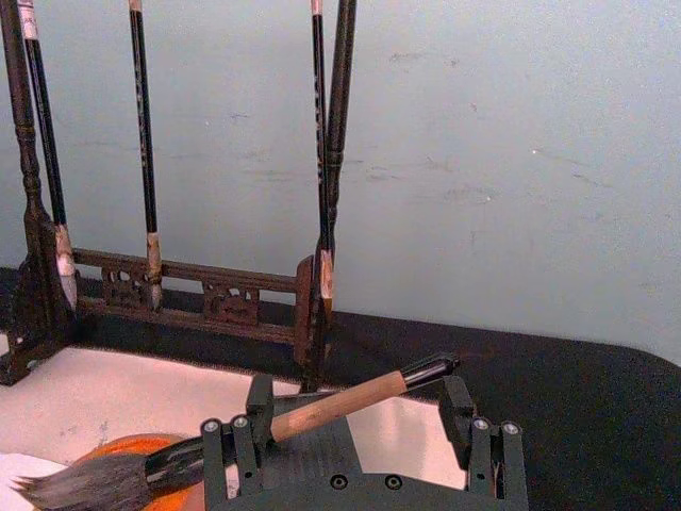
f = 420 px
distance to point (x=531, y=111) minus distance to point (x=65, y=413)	3.4 in
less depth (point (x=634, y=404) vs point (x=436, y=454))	point (x=436, y=454)
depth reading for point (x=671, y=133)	15.8 in
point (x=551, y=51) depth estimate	15.5 in
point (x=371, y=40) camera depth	16.3 in
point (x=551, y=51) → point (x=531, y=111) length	2.2 in
